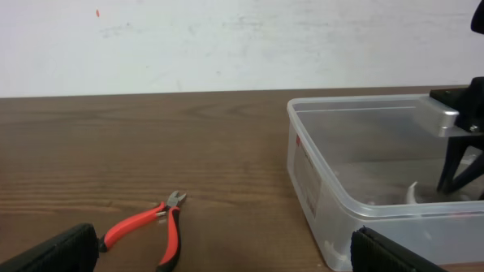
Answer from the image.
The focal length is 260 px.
Prompt: In order to align with the container located at x=362, y=150, should the arm translate left or right?
Response: right

Prompt: distance camera the container located at x=362, y=150
Roughly is fine.
Response: 38 cm

Prompt: Check whether the pliers located at x=141, y=218 sits less than 32 cm away from the jaw tips. Reply YES or NO.
Response: YES

